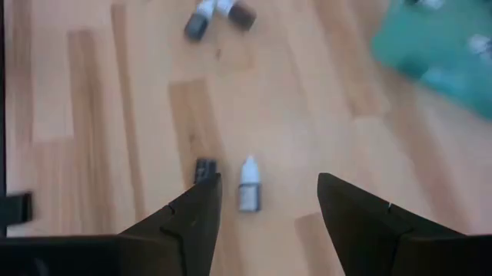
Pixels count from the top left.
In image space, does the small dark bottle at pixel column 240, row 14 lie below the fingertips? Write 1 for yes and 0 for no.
0
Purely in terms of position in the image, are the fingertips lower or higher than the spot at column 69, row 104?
lower
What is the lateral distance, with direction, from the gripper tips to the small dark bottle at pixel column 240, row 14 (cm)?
left 1.8 cm
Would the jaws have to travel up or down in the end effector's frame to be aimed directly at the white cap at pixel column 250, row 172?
down
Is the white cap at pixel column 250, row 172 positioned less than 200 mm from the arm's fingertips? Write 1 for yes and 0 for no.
1
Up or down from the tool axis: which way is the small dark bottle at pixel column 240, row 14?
up
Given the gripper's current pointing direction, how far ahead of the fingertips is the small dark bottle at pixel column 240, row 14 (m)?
0.187 m
